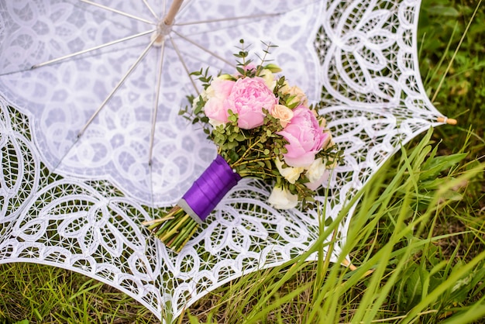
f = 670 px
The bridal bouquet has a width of 0.24m.
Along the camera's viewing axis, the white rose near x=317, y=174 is 1.00m out.
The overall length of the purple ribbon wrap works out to 0.10m.
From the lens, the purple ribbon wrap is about 1.01m away.
